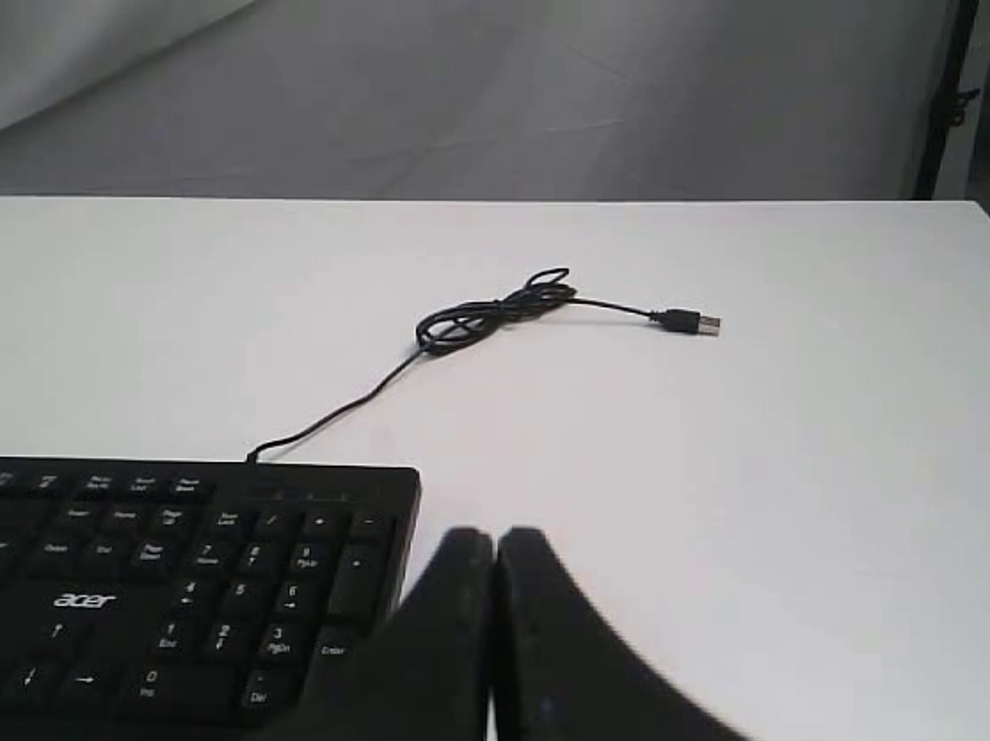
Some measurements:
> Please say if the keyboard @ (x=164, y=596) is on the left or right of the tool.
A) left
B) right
A)
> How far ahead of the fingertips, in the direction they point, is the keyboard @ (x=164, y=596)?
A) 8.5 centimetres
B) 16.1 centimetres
B)
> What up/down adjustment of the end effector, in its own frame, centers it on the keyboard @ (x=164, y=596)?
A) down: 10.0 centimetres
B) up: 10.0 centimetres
A)
